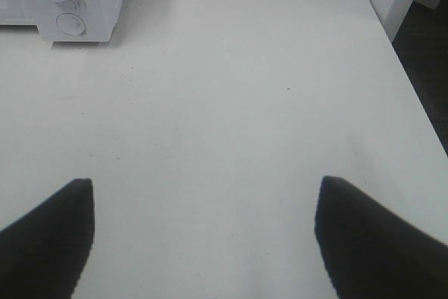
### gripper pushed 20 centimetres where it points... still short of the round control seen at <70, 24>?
yep

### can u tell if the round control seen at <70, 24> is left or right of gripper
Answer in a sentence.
I'd say left.

